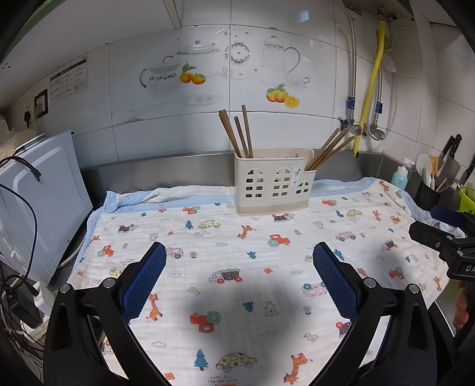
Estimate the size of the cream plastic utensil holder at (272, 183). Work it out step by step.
Actual span ≈ 15.6 cm
Opposite edges: (274, 148), (275, 213)
Span in pixels = √((275 - 274)² + (213 - 148)²) = 65 px
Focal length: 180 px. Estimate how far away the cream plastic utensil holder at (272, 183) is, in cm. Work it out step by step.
Distance = focal length × actual span / span in pixels = 180 × 15.6 / 65 = 43.2 cm
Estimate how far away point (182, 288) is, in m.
0.26
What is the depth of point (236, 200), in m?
0.45
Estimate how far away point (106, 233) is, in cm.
34.4
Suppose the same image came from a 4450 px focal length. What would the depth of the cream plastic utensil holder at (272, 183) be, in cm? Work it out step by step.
Distance = focal length × actual span / span in pixels = 4450 × 15.6 / 65 = 1068.0 cm
